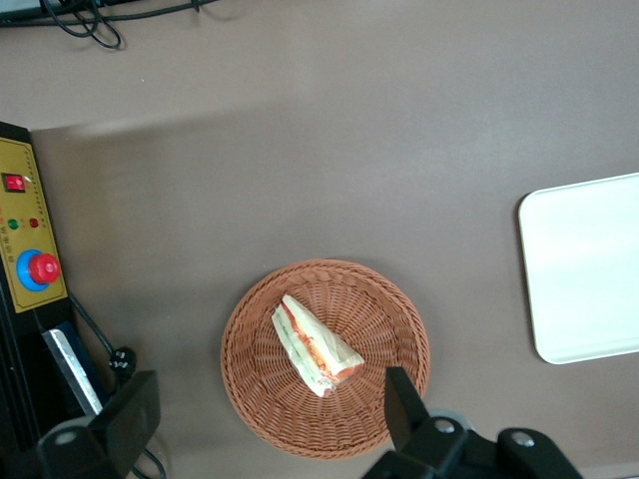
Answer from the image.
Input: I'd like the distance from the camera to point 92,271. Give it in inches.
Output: 23.3
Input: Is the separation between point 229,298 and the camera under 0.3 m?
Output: no
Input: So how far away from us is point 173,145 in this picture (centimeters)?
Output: 57.2
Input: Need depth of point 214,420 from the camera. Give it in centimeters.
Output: 60.9
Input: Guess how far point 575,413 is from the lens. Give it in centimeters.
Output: 59.4
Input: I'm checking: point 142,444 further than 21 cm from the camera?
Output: no
